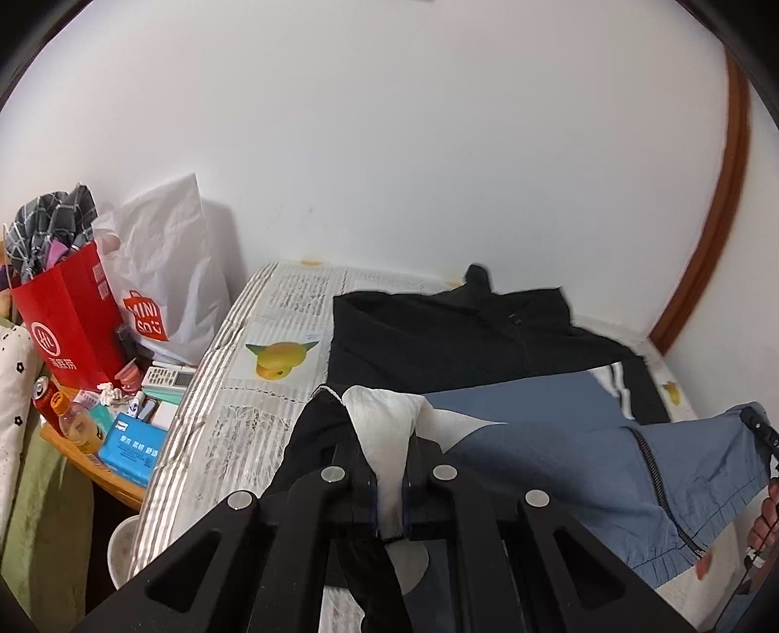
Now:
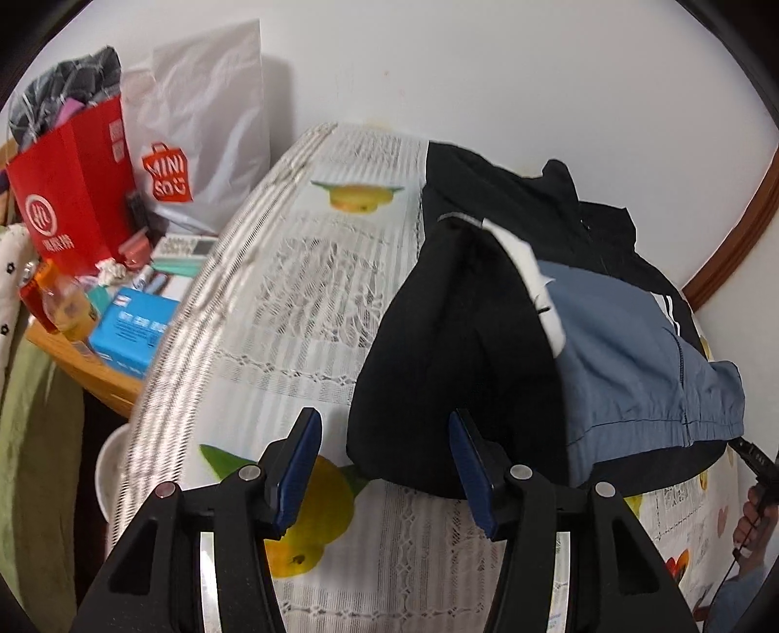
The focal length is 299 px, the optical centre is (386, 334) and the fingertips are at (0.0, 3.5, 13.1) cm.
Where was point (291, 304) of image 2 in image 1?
[227, 459]
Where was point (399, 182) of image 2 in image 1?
[318, 331]
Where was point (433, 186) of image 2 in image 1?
[336, 340]
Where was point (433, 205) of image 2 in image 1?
[335, 359]
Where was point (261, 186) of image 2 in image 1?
[210, 349]
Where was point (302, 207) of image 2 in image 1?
[236, 375]
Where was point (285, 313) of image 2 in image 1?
[224, 466]
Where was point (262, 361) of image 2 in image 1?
[211, 497]
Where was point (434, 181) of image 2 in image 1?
[337, 335]
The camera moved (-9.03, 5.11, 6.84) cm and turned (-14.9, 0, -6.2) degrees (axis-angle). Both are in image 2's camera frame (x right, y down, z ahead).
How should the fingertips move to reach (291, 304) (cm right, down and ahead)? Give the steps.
Match in image 1: (227, 459)
Lens distortion: too large to triangulate
Estimated depth ≈ 16.5 cm
Right of the camera ≈ -5.5 cm
Down from the camera ≈ -1.8 cm
Offset = (right, down, depth) − fingertips = (-5.5, -1.8, 16.5) − (0.0, 3.5, 13.1) = (-5.5, -5.3, 3.4) cm
Would the fingertips close on that exact spot? no
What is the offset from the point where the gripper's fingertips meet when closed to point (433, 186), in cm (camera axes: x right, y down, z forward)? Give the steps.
Match in image 1: (336, 340)
Lens distortion: large, but it mostly cancels out here
Without the rotation = (336, 340) rotated by (14.9, 0, 6.2) degrees = (338, 255)
Shift in x = 338 − 433 = -95 px
Pixels from centre = 338 − 386 = -48 px
Depth = (focal length × move right − pixels from centre × move ahead) ÷ shift = (299 × (-9.03) − (-48) × 6.84) ÷ (-95) = (-2699.97 − (-328.32)) ÷ (-95) = -2371.65 ÷ (-95) = 25.0 cm
Right of the camera ≈ 4.3 cm
Down from the camera ≈ -13.7 cm
Offset = (right, down, depth) − fingertips = (4.3, -13.7, 25.0) − (0.0, 3.5, 13.1) = (4.3, -17.2, 11.9) cm
Would the fingertips close on that exact spot? no
